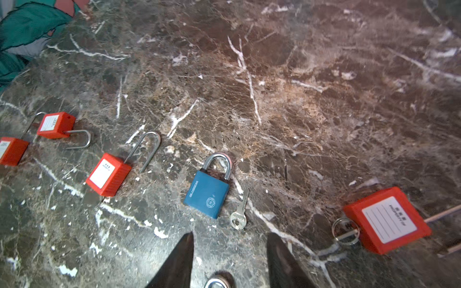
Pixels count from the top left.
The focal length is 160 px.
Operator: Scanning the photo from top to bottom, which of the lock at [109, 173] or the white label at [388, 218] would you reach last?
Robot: The white label
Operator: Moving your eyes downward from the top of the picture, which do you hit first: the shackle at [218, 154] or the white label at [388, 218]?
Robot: The shackle
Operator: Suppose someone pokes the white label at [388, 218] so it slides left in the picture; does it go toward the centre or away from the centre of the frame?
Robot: Toward the centre
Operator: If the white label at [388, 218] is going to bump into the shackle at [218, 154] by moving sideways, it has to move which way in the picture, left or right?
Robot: Left
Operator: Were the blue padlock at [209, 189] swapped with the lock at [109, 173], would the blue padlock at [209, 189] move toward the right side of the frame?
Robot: No
